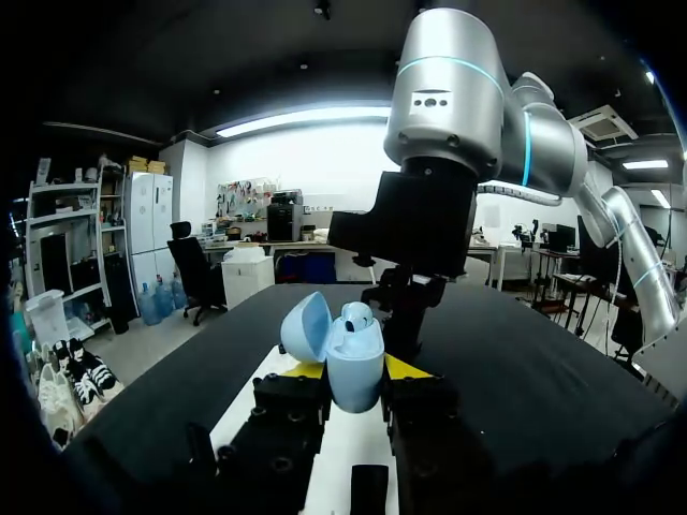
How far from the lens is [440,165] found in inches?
5.30

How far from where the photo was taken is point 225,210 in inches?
121.12

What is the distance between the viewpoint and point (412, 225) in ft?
0.468

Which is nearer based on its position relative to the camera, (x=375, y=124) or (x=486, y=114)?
(x=486, y=114)

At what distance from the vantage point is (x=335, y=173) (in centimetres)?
290.2

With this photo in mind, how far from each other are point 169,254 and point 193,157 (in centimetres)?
163.4

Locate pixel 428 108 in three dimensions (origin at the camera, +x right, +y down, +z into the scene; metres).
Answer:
(0.046, -0.106, 0.116)

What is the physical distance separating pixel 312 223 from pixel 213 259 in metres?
1.692

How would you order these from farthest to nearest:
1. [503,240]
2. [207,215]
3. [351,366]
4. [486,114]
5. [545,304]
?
1. [207,215]
2. [503,240]
3. [545,304]
4. [486,114]
5. [351,366]

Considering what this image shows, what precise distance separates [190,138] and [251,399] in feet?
13.443

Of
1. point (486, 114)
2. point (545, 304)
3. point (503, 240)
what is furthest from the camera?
point (503, 240)

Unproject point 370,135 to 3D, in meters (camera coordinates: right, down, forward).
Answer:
(0.163, -1.894, 2.785)

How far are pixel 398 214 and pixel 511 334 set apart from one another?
1.093ft

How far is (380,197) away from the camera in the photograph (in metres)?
0.152

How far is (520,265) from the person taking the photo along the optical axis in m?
2.806

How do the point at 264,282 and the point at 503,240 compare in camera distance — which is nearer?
the point at 264,282

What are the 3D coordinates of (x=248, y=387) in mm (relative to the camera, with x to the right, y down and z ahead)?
(-122, 129, 203)

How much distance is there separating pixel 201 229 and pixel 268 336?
3.725 metres

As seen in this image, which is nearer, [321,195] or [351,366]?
[351,366]

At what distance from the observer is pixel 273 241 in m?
2.639

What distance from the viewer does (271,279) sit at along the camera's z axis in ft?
7.581

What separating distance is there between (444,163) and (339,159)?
311.9 centimetres

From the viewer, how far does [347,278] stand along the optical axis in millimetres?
3137
